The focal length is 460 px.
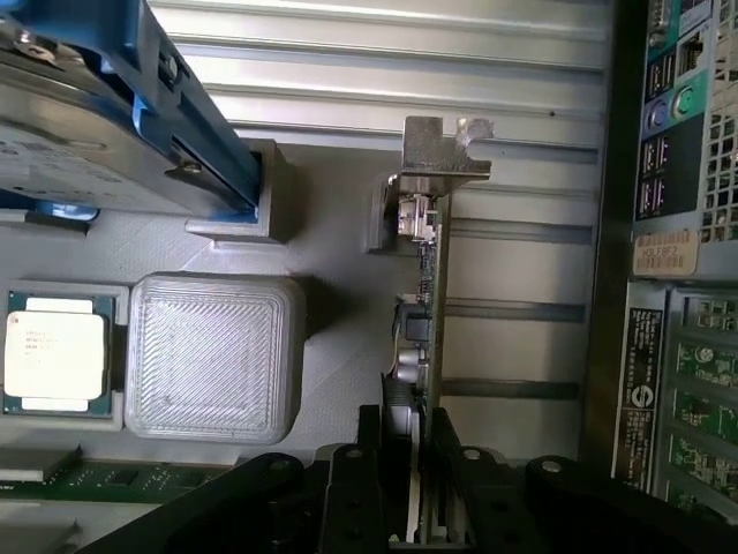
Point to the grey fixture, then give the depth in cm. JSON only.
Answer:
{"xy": [334, 248], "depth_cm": 21.8}

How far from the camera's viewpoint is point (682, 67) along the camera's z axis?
18.2cm

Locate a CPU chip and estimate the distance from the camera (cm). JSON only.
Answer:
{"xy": [52, 352], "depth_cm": 19.8}

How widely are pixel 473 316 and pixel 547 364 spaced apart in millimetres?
44

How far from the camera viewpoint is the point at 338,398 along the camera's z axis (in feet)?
0.715

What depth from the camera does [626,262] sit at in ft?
0.682

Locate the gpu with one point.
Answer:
[428,277]

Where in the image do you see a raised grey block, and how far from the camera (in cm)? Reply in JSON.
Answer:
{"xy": [213, 358], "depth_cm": 7.5}

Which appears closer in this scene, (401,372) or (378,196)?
(401,372)

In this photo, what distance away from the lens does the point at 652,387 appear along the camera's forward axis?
208mm

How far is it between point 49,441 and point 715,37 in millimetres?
326

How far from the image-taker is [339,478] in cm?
9.4

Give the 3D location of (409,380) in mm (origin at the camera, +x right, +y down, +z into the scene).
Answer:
(13, 31, 146)

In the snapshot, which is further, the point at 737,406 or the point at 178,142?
the point at 737,406

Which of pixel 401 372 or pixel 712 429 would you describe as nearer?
pixel 401 372

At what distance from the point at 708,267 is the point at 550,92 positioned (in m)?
0.114

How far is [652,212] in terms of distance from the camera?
0.639 ft

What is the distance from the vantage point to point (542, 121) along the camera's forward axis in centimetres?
22.5

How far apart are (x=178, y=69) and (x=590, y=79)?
21.1 cm

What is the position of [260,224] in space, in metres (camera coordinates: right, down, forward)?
(-0.043, -0.023, 0.179)

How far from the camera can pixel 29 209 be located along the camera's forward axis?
0.625ft

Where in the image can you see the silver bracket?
[444, 156]
